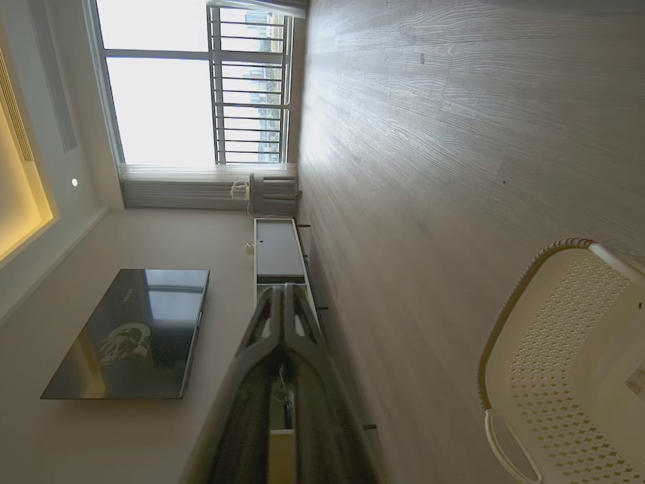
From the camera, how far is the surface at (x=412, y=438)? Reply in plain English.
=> The surface at (x=412, y=438) lies at roughly 110cm from the camera.
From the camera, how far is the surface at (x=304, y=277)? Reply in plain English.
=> The surface at (x=304, y=277) lies at roughly 203cm from the camera.
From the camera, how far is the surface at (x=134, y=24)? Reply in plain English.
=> The surface at (x=134, y=24) lies at roughly 304cm from the camera.
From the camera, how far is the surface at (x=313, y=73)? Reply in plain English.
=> The surface at (x=313, y=73) lies at roughly 259cm from the camera.
